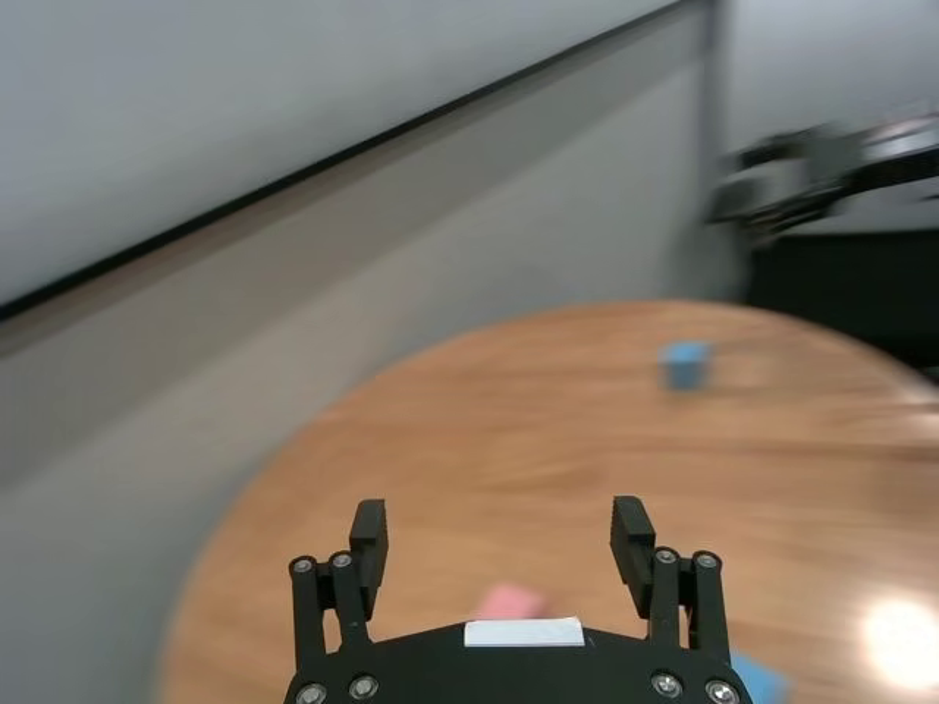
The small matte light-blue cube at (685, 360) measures 3.7 centimeters across.
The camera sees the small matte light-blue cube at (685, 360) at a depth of 48.1 centimeters.
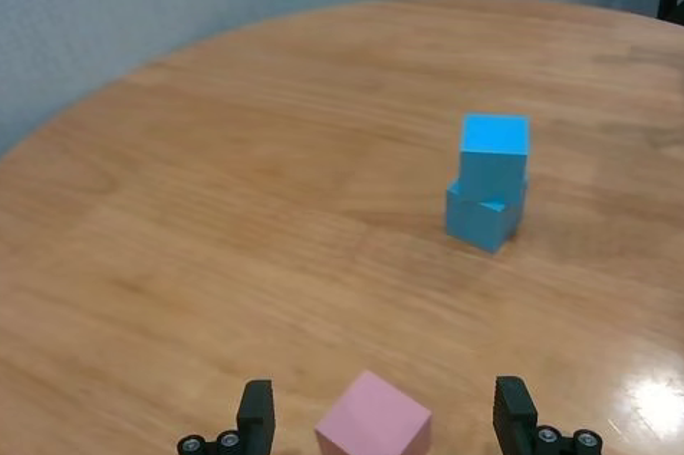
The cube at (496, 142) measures 2.9 centimeters across.
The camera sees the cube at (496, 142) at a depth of 25.5 centimeters.
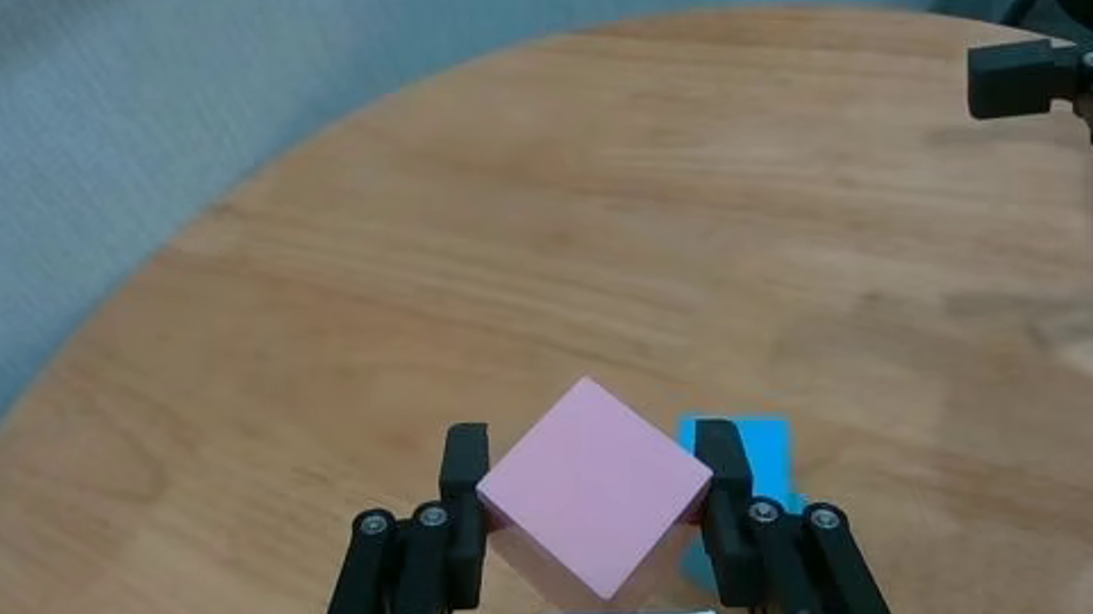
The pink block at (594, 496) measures 3.2 centimeters across.
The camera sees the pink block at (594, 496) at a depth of 14.9 centimeters.
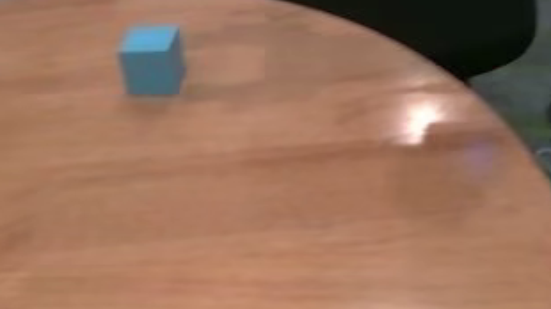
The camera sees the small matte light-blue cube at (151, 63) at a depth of 39.6 centimeters.
